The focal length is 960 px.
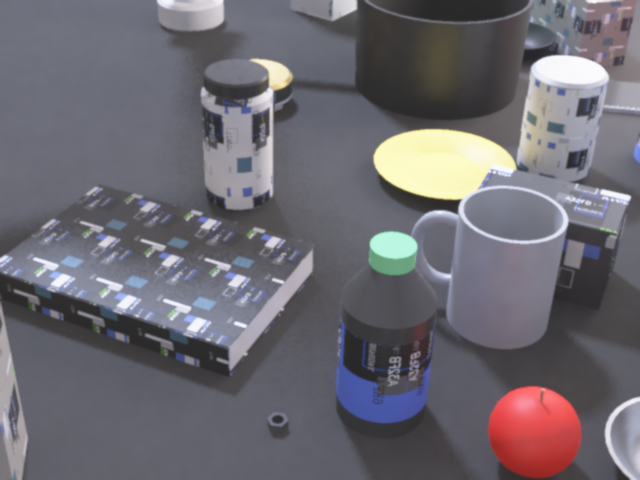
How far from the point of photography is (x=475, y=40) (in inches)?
40.36

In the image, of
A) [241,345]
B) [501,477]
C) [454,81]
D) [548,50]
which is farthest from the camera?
[548,50]

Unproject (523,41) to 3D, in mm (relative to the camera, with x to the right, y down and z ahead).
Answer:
(230, -225, 1082)

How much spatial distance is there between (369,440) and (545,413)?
12.4cm

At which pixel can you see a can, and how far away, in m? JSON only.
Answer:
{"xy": [562, 117], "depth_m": 0.919}

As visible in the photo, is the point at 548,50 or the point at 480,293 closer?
the point at 480,293

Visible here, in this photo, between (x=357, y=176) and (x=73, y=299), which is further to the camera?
(x=357, y=176)

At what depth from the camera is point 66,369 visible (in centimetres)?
71.4

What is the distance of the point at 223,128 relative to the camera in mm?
852

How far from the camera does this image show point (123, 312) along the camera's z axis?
2.387 feet

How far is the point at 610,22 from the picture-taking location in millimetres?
1181

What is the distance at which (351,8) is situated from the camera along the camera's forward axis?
4.434 feet

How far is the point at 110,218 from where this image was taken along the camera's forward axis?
837 millimetres

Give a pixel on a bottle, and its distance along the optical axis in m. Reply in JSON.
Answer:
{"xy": [385, 341], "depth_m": 0.615}

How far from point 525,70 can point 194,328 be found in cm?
66.1

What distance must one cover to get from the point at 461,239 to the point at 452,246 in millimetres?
141

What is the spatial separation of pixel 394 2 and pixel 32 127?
0.46 metres

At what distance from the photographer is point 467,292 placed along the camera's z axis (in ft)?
2.41

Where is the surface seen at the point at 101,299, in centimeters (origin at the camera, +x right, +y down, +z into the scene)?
(-16.9, 4.6, 74.0)
